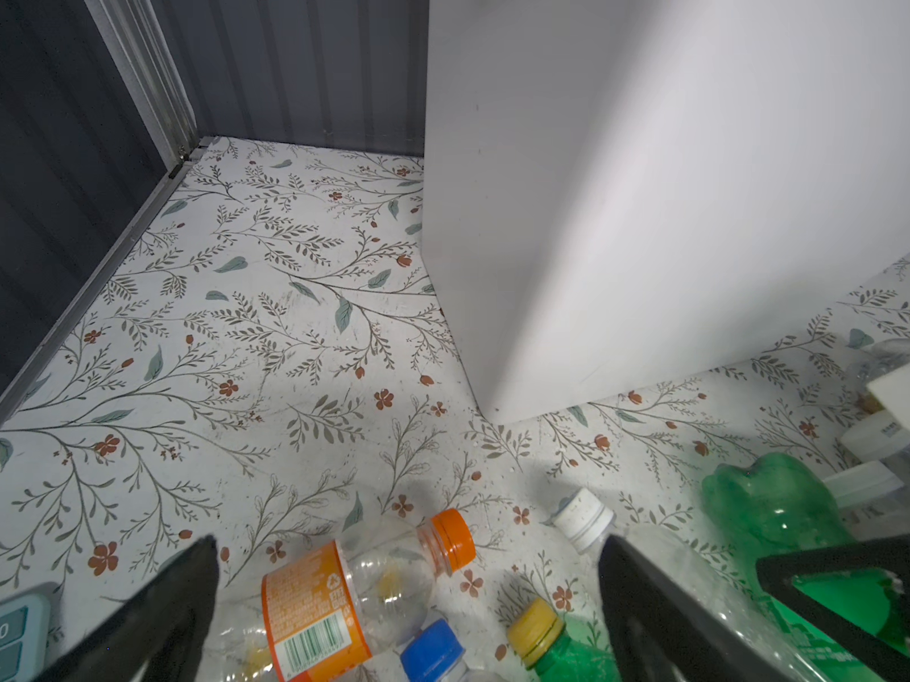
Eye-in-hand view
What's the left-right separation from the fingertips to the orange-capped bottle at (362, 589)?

Should be 21 mm to the left.

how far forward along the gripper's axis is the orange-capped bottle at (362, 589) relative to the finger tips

The orange-capped bottle at (362, 589) is 59 mm ahead.

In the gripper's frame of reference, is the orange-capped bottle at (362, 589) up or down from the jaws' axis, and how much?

The orange-capped bottle at (362, 589) is 103 mm down.

